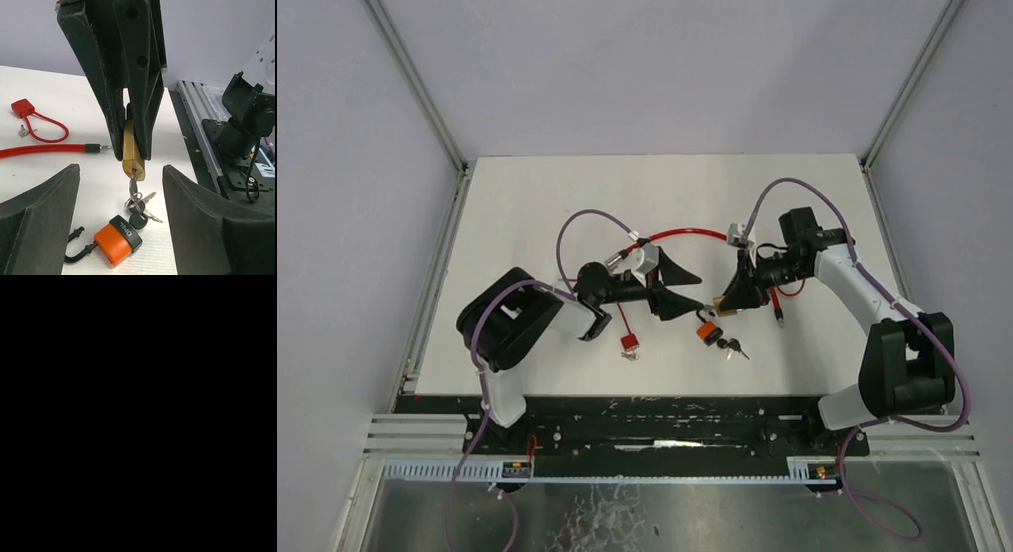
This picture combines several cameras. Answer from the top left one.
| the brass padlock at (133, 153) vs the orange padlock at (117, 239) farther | The orange padlock |
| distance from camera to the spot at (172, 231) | 4.9 inches |
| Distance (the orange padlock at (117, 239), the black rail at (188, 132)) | 12.9 inches |
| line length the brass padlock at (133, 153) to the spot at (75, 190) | 2.0 inches |
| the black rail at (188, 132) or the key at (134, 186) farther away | The black rail |
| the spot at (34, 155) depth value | 14.1 inches |
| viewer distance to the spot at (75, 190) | 5.6 inches |
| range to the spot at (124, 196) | 12.9 inches |
